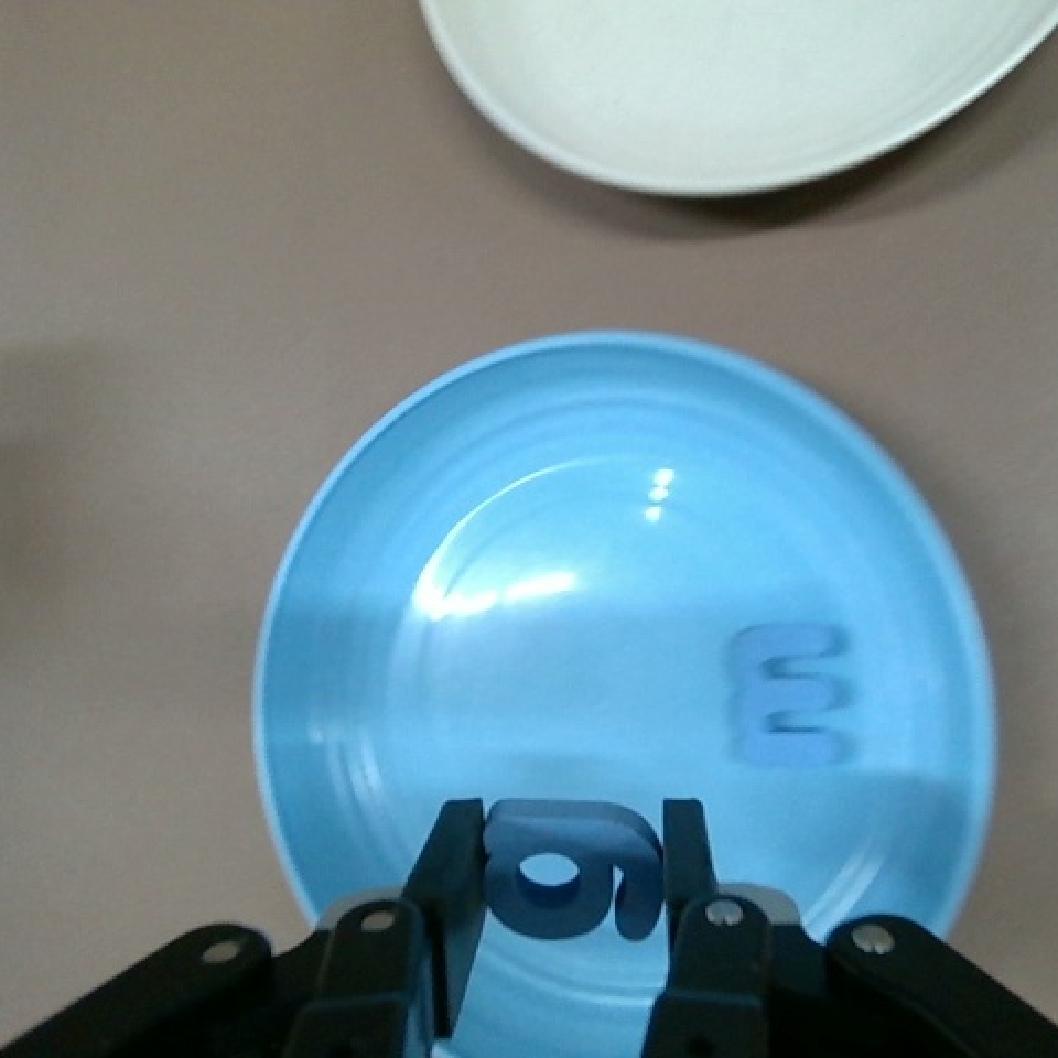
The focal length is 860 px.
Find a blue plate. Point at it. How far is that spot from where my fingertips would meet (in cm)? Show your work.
Where the fingertips would meet: pixel (572, 843), depth ≈ 16.4 cm
Blue plate: pixel (616, 571), depth ≈ 24.3 cm
Ahead = object depth − fingertip depth = 24.3 − 16.4 = 7.9 cm
Right of the fingertips ≈ 0.7 cm
Down from the fingertips ≈ -4.9 cm
Straight-line distance = √(ahead² + right² + down²) = √(7.9² + 0.7² + (-4.9)²) = 9.3 cm
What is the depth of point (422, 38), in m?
0.279
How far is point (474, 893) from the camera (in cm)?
14.3
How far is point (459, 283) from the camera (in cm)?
26.8
